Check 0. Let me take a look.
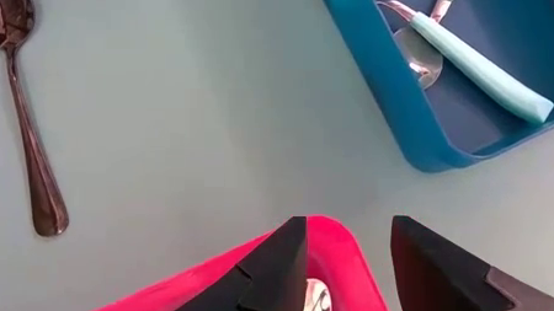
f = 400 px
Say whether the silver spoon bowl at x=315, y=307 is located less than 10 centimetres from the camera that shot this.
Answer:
No
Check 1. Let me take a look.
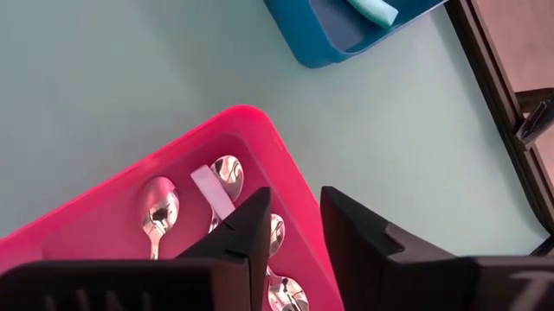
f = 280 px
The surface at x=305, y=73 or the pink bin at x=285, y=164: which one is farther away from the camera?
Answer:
surface at x=305, y=73
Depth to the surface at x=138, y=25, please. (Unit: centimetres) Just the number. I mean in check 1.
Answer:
21.2
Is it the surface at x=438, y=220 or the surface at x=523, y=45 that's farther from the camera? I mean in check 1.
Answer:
surface at x=523, y=45
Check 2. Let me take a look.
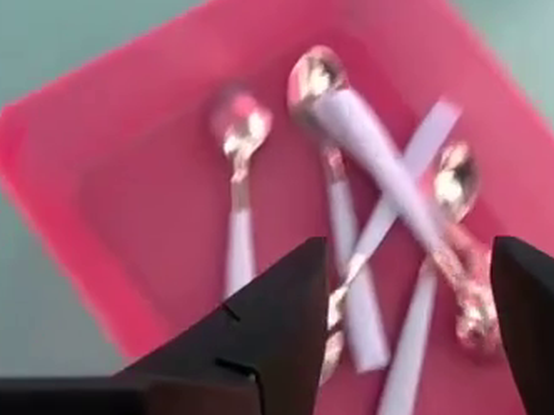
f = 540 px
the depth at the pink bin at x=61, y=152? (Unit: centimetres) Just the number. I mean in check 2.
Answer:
24.4
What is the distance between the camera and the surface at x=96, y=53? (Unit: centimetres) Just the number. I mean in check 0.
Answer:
26.5
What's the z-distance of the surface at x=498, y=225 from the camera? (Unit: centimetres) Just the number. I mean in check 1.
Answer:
31.1
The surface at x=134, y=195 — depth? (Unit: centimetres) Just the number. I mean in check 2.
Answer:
26.5
